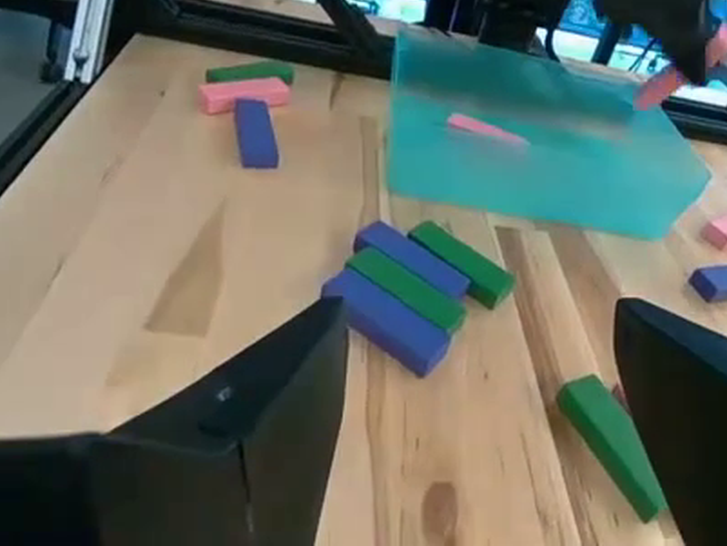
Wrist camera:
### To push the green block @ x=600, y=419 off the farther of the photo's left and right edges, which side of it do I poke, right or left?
Right.

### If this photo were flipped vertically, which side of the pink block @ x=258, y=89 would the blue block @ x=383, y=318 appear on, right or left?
Right.

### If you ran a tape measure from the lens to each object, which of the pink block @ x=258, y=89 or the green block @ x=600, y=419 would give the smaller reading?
The green block.

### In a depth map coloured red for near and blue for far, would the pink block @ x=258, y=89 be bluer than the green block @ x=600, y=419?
Yes.

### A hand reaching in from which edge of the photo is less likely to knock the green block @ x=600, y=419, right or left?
Left.

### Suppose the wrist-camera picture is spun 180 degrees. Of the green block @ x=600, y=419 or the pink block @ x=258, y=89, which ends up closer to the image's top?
The green block.

